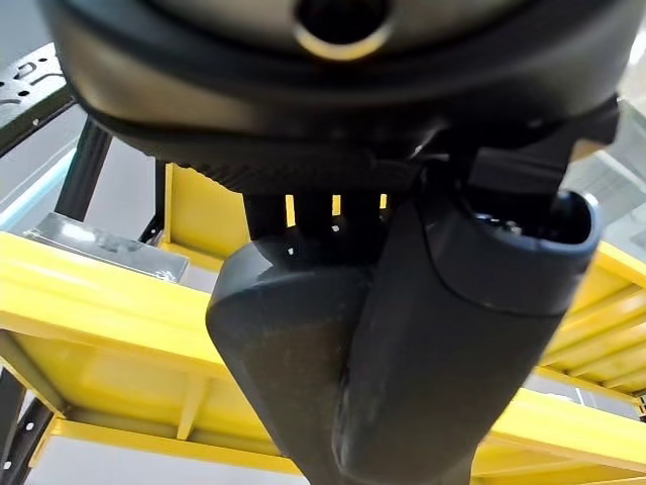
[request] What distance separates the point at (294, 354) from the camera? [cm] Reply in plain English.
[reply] From where the picture was taken, the point at (294, 354) is about 8.7 centimetres away.
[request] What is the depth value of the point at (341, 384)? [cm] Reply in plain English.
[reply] Measured from the camera, the point at (341, 384) is 9.1 centimetres away.
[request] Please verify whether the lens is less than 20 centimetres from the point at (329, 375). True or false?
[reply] true
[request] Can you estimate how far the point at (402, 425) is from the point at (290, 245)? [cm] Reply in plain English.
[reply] The actual distance between the point at (290, 245) and the point at (402, 425) is close to 5.7 centimetres.
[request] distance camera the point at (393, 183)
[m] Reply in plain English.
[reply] Seen from the camera, the point at (393, 183) lies at a depth of 0.065 metres.
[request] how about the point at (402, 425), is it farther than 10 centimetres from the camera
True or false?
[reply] false
